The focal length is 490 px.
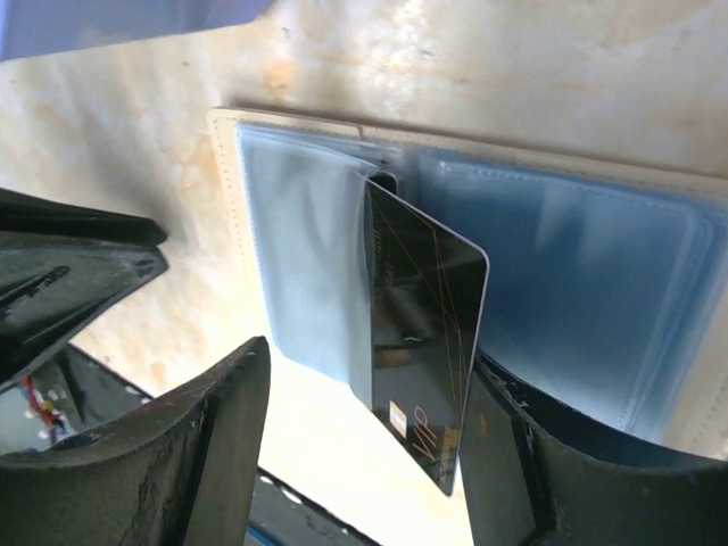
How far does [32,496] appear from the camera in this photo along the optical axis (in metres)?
0.046

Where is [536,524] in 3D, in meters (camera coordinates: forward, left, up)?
(0.072, -0.026, -0.038)

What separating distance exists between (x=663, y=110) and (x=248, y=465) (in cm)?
12.1

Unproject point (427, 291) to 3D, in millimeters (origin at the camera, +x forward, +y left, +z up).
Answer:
(122, -16, -5)

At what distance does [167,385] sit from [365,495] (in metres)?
0.145

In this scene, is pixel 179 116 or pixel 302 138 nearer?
pixel 302 138

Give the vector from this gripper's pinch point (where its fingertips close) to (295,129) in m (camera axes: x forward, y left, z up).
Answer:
(0.005, 0.020, 0.066)

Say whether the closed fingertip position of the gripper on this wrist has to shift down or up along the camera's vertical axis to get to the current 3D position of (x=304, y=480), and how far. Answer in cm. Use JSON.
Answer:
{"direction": "down", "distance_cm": 8.6}

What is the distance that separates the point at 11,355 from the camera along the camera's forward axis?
0.629 ft

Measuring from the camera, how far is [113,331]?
0.311 metres

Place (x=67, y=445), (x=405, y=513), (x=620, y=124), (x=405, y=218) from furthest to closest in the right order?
(x=405, y=513), (x=405, y=218), (x=620, y=124), (x=67, y=445)

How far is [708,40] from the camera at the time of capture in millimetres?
89

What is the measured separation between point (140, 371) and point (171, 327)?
0.074 metres

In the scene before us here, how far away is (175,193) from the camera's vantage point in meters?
0.206

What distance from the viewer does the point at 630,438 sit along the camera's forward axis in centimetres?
7.5

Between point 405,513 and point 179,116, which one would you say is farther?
point 405,513

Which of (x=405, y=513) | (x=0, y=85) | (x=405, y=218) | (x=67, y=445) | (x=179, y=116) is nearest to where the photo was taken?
(x=67, y=445)

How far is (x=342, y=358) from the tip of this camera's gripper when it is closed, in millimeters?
43

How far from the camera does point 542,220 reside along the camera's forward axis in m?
0.122

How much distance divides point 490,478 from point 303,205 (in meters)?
0.103

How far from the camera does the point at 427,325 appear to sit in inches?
4.94

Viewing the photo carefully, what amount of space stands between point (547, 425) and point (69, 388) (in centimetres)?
41.5

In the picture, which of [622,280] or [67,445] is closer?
[67,445]

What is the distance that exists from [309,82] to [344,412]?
0.131 m

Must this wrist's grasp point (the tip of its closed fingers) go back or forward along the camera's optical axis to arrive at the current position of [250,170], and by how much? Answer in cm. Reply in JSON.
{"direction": "forward", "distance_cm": 2.2}

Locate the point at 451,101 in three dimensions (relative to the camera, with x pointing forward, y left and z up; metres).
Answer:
(0.122, -0.022, 0.042)

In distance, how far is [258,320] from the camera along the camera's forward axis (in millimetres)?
213
